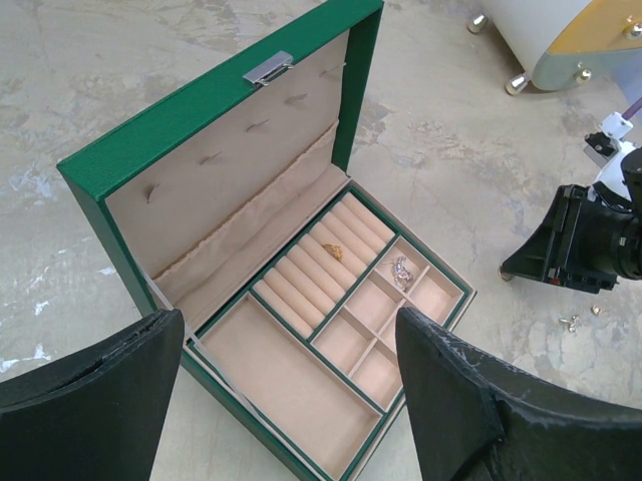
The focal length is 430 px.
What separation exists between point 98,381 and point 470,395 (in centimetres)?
7.3

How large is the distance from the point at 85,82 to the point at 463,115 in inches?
18.66

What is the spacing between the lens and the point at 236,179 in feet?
0.968

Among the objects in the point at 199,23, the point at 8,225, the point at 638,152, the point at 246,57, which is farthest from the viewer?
the point at 199,23

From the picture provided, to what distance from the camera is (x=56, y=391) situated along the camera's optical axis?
2.92 inches

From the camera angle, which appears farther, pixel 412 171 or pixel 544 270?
pixel 412 171

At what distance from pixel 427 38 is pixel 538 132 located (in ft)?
0.706

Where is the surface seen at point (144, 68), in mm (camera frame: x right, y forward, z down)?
(-196, 473, -191)

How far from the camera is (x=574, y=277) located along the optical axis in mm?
420

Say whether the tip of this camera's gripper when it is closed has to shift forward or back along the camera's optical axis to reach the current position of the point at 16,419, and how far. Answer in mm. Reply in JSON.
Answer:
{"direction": "back", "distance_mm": 87}

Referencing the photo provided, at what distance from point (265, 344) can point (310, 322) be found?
1.62 inches

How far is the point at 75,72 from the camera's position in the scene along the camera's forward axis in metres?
0.445

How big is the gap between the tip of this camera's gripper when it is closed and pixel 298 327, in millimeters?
209

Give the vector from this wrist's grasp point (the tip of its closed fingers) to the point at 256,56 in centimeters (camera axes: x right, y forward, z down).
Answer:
(-2.4, 8.8, -12.7)

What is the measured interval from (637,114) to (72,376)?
3.050ft

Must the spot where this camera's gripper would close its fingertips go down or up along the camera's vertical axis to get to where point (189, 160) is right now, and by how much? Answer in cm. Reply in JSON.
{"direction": "up", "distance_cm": 7.1}

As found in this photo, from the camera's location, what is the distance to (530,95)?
2.195ft

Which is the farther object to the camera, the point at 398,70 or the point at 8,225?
the point at 398,70

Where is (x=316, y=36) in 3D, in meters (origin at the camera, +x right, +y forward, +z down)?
(-0.003, 0.255, -0.121)

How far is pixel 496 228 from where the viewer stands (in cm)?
53.7

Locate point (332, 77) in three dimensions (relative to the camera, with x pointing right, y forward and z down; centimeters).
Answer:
(0.8, 32.7, -12.3)

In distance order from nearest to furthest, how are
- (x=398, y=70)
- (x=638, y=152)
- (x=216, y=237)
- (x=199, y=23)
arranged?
(x=216, y=237), (x=638, y=152), (x=199, y=23), (x=398, y=70)

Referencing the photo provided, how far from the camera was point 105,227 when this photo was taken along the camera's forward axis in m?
0.201

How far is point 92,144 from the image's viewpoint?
0.189m

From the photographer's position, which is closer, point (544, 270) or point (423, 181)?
point (544, 270)

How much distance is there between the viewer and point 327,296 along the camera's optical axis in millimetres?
371

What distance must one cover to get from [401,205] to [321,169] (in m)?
0.137
